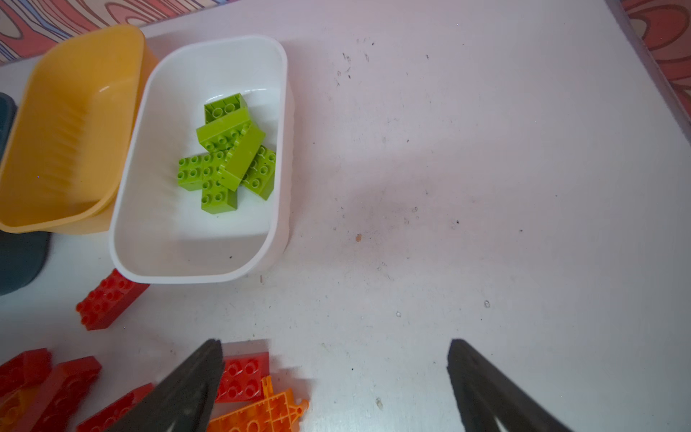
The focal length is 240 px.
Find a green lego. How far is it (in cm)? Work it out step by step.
Location: (217, 108)
Edge pixels: (204, 114), (243, 97)
Apparent size = sqrt((243 - 204)**2 + (114 - 97)**2) = 43 px
True size ~ 5.0 cm
Depth = focal length * true size / apparent size = 240 * 5.0 / 43 = 27.9 cm
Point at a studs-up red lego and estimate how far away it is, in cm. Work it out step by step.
Location: (106, 302)
Edge pixels: (98, 286), (123, 311)
Apparent size = sqrt((123 - 98)**2 + (311 - 286)**2) = 35 px
True size ~ 3.7 cm
Depth = focal length * true size / apparent size = 240 * 3.7 / 35 = 25.4 cm
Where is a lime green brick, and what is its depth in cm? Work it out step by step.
Location: (219, 134)
Edge pixels: (201, 144), (250, 120)
Apparent size = sqrt((250 - 201)**2 + (144 - 120)**2) = 55 px
True size ~ 6.2 cm
Depth = focal length * true size / apparent size = 240 * 6.2 / 55 = 27.1 cm
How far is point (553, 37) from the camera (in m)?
0.277
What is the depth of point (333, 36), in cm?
33.0
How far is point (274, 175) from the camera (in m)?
0.265
